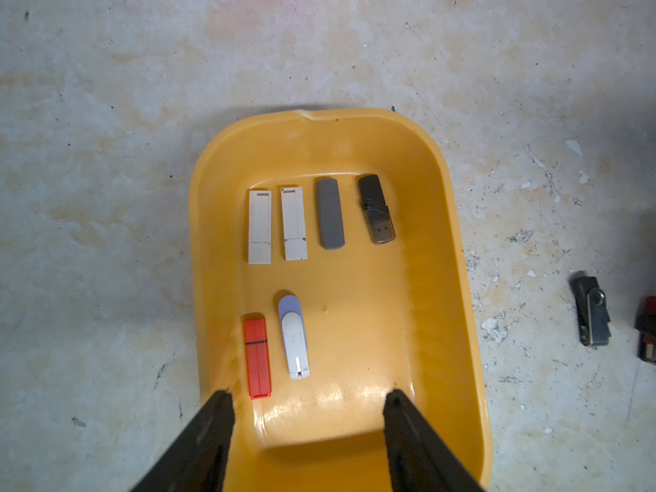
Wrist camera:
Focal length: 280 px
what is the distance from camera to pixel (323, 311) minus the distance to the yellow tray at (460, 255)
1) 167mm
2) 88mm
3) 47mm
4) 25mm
3
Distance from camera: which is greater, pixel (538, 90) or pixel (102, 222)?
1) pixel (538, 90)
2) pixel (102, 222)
1
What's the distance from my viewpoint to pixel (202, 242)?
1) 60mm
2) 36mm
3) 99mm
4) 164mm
4
